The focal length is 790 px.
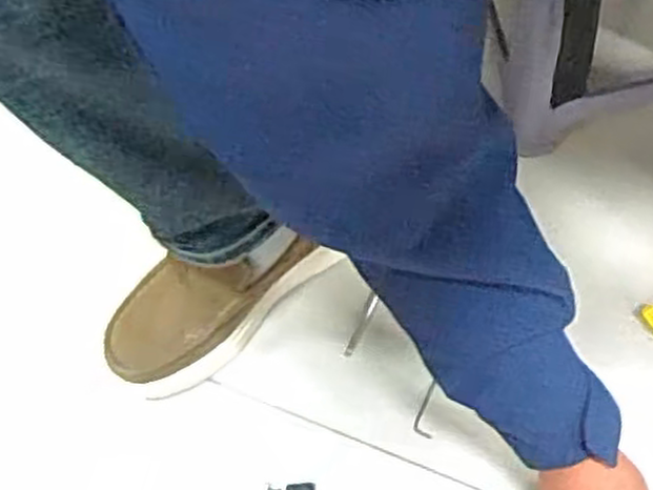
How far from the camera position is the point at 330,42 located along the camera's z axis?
32.5 cm

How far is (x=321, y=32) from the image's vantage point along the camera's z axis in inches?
12.66

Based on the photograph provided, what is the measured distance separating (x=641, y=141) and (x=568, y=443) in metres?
0.433

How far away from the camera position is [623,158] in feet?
2.562

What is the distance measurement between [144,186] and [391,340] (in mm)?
295

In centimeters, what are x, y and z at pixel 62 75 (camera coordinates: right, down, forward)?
(-11.7, -7.7, 41.3)

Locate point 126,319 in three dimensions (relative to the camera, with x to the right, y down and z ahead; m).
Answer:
(-0.164, 0.066, 0.730)

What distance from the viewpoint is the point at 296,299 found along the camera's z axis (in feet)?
2.504

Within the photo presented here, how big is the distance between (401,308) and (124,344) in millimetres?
346

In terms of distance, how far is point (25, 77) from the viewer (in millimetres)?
419

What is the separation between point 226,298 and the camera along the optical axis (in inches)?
27.07

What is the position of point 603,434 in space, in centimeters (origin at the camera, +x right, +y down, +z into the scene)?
(17.7, 12.2, 47.6)

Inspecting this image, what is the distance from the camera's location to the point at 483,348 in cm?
45.6

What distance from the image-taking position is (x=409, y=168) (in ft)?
1.217

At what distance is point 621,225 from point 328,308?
297 mm

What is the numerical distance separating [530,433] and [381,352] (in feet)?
0.869

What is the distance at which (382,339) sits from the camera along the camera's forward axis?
2.411 ft
